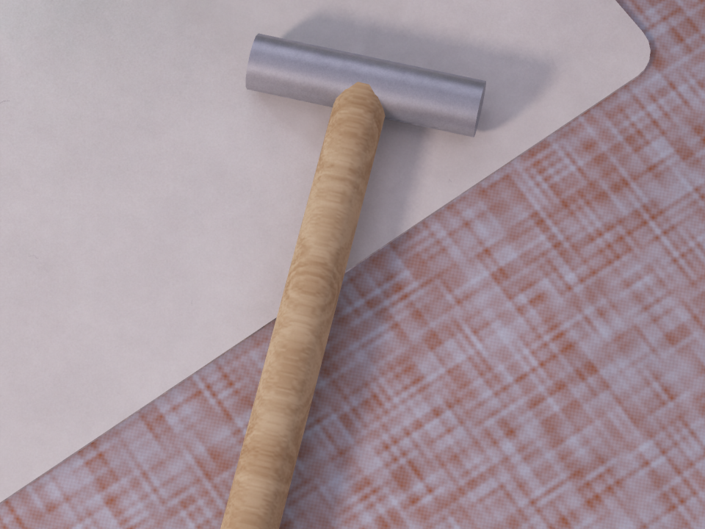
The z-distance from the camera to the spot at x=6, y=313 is 113 cm.
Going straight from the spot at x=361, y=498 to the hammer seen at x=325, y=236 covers 12 cm.
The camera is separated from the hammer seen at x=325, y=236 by 112 cm.
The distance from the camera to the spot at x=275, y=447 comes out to 108 cm.
